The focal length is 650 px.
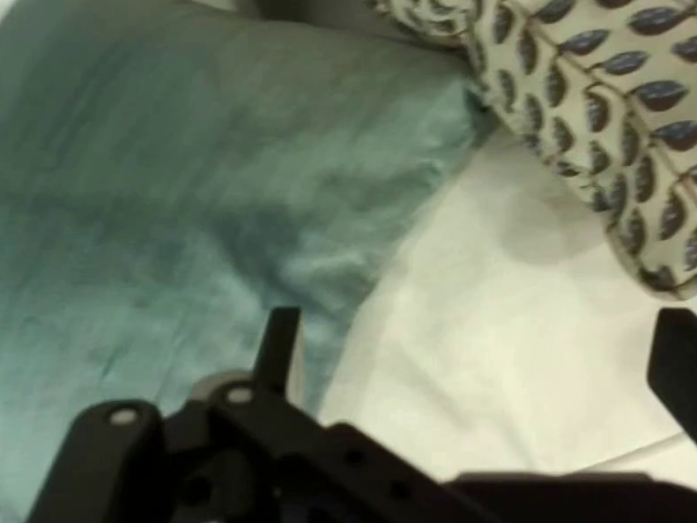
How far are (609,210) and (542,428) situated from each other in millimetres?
135

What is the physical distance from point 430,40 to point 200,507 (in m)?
0.29

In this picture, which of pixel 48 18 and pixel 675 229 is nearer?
pixel 675 229

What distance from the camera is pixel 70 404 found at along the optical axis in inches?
13.34

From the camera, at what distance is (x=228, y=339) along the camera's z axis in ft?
1.08

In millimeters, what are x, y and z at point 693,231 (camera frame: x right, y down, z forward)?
(143, -12, 267)

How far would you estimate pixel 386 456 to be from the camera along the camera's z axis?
0.299ft

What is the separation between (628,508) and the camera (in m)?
0.09

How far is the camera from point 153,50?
0.35 meters

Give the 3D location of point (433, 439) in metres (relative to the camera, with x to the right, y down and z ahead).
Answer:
(0.050, 0.106, 0.384)

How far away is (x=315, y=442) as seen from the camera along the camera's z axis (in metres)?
0.09

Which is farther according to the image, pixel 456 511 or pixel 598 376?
pixel 598 376

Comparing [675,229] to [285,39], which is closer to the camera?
[675,229]

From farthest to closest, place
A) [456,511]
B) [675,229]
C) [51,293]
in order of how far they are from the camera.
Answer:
[51,293], [675,229], [456,511]

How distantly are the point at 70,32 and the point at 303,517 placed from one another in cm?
35.7

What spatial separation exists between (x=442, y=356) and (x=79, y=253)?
8.22 inches

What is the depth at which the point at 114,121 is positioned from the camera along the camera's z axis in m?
0.35

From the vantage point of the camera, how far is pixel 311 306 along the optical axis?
12.98 inches

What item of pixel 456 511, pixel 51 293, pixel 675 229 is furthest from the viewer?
pixel 51 293

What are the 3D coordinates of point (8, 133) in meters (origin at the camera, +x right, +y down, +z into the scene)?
(-0.191, -0.072, 0.365)

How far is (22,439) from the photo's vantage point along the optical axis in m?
0.35

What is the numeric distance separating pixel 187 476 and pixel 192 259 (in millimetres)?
227

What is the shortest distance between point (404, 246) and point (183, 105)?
147 mm
